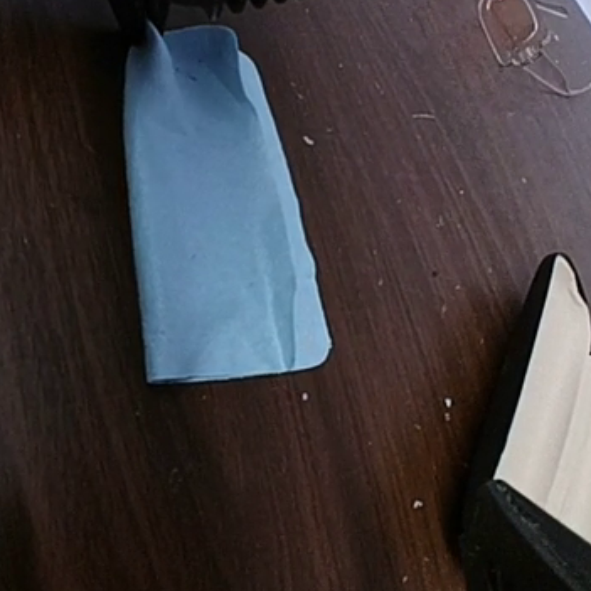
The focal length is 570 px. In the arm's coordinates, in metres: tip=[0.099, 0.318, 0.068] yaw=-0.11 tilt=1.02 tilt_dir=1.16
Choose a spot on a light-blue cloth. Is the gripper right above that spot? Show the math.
Light-blue cloth: at (233, 308)
Going straight down, the gripper lands at: (134, 524)
Offset right in the picture ~ 0.030 m
Offset up in the picture ~ 0.069 m
Picture right, in the arm's axes = (cos(yaw), sin(yaw)) = (cos(-0.11), sin(-0.11)) = (0.994, -0.110)
Picture up, in the arm's axes = (-sin(yaw), cos(yaw)) = (0.110, 0.994)
Move = offset right * picture right + offset up * picture up = 0.030 * (0.994, -0.110) + 0.069 * (0.110, 0.994) = (0.037, 0.065) m
Goal = tip + move = (0.099, 0.318) + (0.037, 0.065) = (0.136, 0.383) m
Length of the move = sqrt(0.037**2 + 0.065**2) = 0.075 m
Lined up (within 0.02 m)? 0.075 >= 0.02, so no
